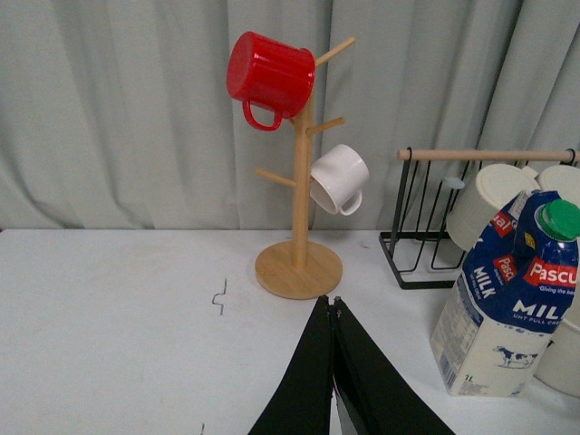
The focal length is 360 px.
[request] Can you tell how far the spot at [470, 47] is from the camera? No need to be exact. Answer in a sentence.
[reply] I'd say 0.45 m.
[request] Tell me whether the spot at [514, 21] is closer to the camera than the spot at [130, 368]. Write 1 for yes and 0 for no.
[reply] 0
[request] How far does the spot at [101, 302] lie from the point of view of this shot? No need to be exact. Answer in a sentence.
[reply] The camera is 0.47 m from the spot at [101, 302].
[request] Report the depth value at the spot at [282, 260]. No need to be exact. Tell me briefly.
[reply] Estimated at 0.53 m.
